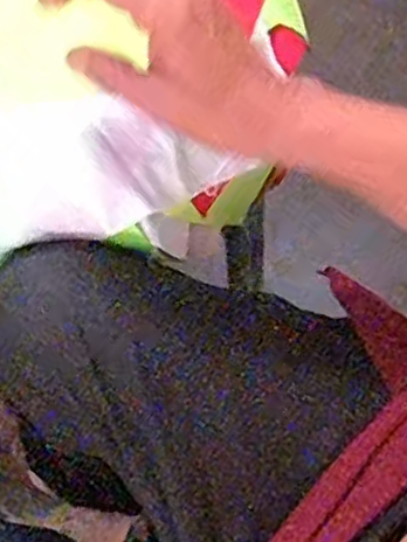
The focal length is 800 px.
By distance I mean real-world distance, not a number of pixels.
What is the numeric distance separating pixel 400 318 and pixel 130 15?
0.787 feet

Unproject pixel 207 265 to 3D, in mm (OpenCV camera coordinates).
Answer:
(2, -3, 529)

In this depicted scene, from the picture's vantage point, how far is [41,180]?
480mm

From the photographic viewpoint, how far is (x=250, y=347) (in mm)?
536

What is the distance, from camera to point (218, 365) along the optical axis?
0.544 m

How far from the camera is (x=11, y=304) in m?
0.556

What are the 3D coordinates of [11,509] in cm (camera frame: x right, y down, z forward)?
(-13.9, 17.3, 56.0)

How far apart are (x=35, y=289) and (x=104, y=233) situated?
0.091 metres

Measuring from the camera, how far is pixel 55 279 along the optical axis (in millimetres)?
549

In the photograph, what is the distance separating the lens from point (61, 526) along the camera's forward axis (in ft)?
1.842

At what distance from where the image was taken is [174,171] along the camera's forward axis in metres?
0.491

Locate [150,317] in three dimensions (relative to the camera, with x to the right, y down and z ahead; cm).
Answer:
(-3.7, 3.3, 55.0)

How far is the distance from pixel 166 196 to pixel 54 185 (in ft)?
0.223

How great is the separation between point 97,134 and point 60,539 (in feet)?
0.944

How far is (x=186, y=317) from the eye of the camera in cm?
54.5

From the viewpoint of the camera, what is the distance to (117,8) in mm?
409

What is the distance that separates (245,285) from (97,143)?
135mm
